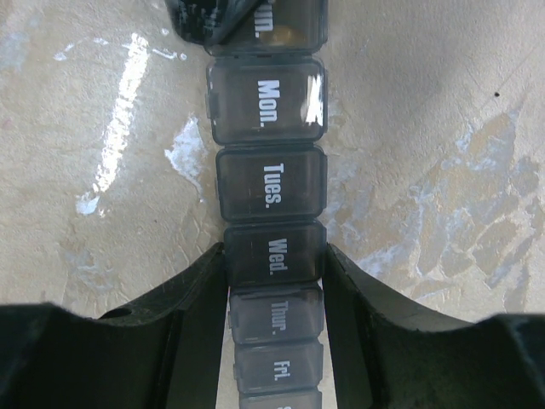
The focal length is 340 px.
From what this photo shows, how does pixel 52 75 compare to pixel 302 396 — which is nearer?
pixel 52 75

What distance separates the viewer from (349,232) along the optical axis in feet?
0.51

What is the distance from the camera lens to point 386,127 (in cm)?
14.2

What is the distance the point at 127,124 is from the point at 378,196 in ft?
0.36

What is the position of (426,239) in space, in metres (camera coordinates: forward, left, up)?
(0.163, -0.072, -0.014)

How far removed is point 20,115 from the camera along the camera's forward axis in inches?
4.85

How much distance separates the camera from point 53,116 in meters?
0.12

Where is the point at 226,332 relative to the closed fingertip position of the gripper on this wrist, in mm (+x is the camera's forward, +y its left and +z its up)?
(17, 25, -43)

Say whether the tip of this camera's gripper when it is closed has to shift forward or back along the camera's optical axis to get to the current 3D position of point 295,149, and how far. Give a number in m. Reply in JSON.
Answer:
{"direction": "back", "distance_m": 0.031}

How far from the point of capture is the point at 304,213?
0.411ft

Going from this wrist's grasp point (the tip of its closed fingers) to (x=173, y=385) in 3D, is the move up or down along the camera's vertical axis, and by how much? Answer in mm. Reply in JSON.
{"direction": "down", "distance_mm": 18}

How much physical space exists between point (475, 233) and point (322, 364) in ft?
0.32

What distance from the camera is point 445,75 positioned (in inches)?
5.41

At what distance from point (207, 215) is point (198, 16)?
0.260ft

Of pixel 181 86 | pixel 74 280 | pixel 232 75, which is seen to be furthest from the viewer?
pixel 74 280

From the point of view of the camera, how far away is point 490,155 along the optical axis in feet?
0.50

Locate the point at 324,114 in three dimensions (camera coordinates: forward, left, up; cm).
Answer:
(11.5, -1.5, 3.3)

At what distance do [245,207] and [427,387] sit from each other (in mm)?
82

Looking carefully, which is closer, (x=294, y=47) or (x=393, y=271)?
(x=294, y=47)

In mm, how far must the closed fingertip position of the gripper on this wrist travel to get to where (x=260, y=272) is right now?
21

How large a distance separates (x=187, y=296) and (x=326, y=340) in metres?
0.11

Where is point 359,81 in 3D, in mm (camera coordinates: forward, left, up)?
(134, -32, 52)

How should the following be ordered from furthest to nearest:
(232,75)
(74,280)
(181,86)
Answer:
(74,280) → (181,86) → (232,75)

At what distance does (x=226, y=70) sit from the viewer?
0.11 metres

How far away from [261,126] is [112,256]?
0.293 feet

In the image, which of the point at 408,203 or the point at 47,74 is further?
the point at 408,203

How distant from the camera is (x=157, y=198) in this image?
0.460ft
